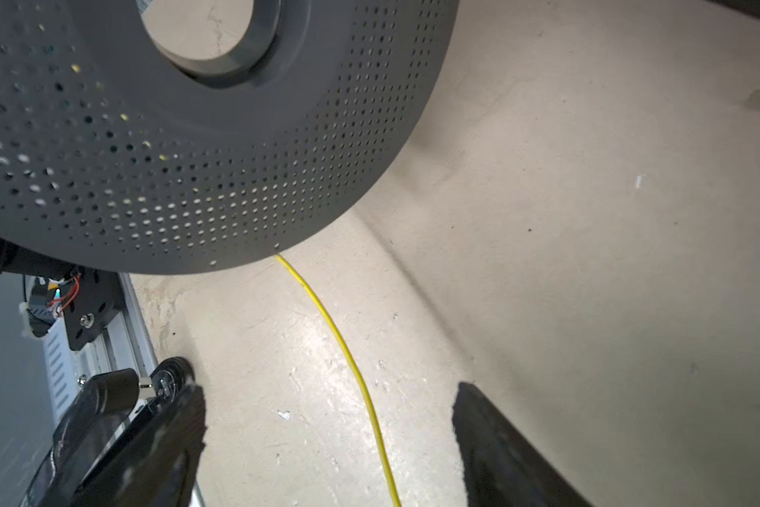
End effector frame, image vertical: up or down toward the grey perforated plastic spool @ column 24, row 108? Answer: Up.
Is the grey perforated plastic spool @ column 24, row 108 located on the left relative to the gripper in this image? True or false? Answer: True.
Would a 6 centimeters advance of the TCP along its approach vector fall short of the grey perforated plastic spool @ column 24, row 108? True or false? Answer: False.
